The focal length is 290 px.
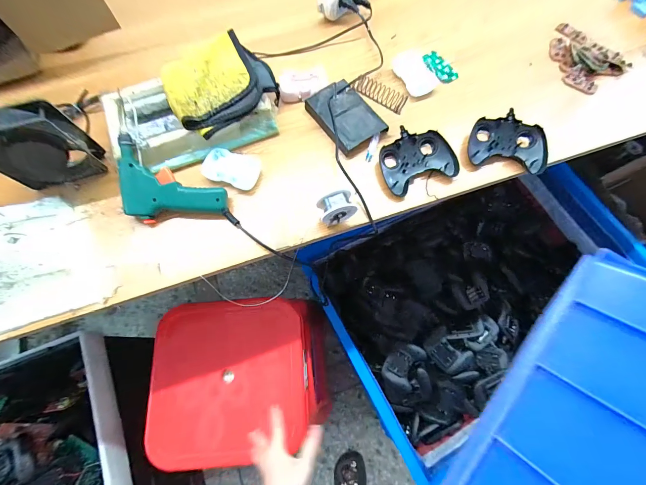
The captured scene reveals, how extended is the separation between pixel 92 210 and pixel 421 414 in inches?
33.54

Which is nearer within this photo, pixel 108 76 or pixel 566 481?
pixel 566 481

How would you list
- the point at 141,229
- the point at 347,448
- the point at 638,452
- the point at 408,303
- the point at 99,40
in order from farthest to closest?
the point at 347,448 → the point at 408,303 → the point at 99,40 → the point at 141,229 → the point at 638,452

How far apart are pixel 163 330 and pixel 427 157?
59.8 centimetres

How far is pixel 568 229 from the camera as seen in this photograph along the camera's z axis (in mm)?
914

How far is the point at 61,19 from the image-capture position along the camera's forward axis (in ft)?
1.704

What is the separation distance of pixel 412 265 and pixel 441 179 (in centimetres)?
40.9

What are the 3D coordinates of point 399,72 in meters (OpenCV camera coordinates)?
(0.143, -0.316, 0.545)

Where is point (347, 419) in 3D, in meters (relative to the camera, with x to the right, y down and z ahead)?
(0.085, 0.612, 1.019)

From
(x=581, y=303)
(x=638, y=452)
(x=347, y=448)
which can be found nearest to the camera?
(x=638, y=452)

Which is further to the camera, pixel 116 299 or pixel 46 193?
pixel 46 193

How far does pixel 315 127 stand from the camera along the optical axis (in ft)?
1.696

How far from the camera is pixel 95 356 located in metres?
0.716

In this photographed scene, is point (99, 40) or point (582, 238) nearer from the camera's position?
point (99, 40)

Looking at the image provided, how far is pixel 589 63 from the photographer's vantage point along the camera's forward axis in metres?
0.550

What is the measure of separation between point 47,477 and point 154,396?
30.7 centimetres

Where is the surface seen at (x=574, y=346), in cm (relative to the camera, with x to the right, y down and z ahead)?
(27.6, 11.5, 32.4)

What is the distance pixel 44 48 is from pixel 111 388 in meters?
0.732

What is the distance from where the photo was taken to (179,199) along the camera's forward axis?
440 millimetres

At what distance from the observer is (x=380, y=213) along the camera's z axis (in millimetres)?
465

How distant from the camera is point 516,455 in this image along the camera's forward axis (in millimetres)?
289

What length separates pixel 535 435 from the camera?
29.5cm

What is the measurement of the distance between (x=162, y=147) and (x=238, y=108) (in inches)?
5.15
